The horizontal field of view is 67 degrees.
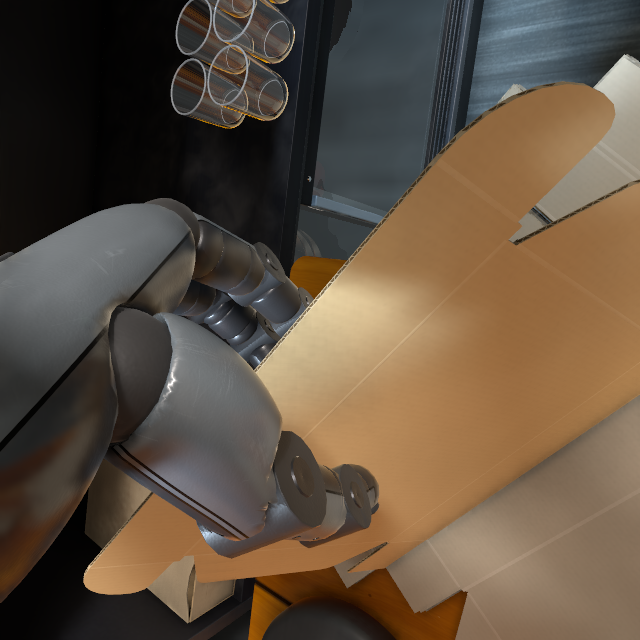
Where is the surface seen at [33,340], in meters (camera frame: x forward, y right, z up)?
(0.066, -0.039, -0.003)

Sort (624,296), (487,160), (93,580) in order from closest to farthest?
(487,160) → (624,296) → (93,580)

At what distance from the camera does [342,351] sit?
0.162 meters

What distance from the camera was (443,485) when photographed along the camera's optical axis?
0.963 ft

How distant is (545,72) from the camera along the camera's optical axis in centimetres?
74.6

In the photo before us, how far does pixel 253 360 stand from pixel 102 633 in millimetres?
439

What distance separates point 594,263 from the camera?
0.173m

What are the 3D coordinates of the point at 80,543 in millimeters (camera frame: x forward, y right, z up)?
(608, -300, -280)

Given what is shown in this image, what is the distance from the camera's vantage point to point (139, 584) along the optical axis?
0.251 metres

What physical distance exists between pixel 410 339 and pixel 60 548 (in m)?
0.613

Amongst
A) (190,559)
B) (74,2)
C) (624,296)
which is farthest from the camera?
(74,2)

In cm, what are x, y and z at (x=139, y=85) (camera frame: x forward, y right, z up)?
(63.1, -23.5, 30.5)

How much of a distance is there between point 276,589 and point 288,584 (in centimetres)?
1.8

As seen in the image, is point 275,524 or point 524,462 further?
point 524,462

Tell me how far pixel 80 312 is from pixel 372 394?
13.0cm

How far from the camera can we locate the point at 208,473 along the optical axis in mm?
90

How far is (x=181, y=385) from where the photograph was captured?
84 mm

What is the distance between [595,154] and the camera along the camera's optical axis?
0.989ft

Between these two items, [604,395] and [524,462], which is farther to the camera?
[524,462]

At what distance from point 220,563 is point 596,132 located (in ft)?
0.862

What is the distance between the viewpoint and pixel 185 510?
0.097 m

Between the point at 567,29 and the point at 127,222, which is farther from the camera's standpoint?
the point at 567,29

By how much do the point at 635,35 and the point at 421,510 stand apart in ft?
2.414
